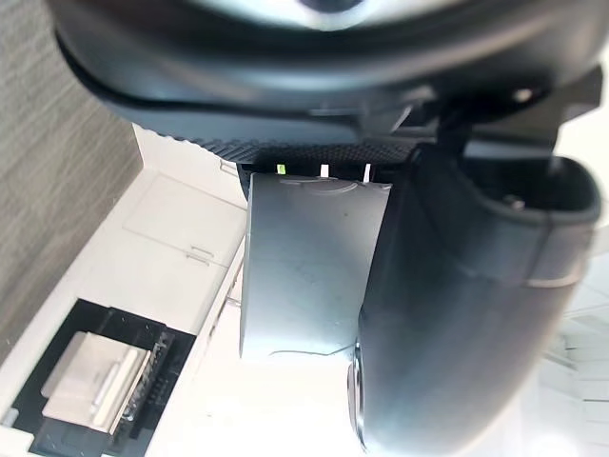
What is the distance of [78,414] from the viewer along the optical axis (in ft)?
3.443

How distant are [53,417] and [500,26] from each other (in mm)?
1550

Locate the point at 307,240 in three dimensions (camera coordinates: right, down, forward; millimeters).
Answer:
(-3, -1, 91)

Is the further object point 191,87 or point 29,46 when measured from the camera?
point 29,46

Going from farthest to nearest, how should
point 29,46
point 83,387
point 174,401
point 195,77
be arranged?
point 174,401 > point 83,387 > point 29,46 > point 195,77

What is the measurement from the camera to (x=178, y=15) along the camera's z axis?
0.040 m

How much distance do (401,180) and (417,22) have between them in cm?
2.6

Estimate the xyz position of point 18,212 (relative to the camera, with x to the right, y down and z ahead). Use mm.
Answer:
(-1150, -116, 1090)

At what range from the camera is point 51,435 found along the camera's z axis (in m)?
1.030

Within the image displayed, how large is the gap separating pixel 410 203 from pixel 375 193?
1.71 inches

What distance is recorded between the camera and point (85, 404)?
1068 mm

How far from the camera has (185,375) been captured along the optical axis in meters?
1.476

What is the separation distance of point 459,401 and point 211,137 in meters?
0.076

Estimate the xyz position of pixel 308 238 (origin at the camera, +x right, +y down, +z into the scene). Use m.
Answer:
(-0.002, -0.001, 0.091)

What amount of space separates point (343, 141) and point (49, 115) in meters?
1.491

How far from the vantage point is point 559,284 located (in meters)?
0.045

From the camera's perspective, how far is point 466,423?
6.2 centimetres

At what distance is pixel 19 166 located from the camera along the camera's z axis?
102.0cm

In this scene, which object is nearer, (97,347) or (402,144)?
(402,144)

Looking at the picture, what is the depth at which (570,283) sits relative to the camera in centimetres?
4.6

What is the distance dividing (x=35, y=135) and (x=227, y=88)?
1468mm

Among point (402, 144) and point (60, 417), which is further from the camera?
point (60, 417)

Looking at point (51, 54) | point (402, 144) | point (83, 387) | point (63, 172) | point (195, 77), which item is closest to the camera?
point (195, 77)
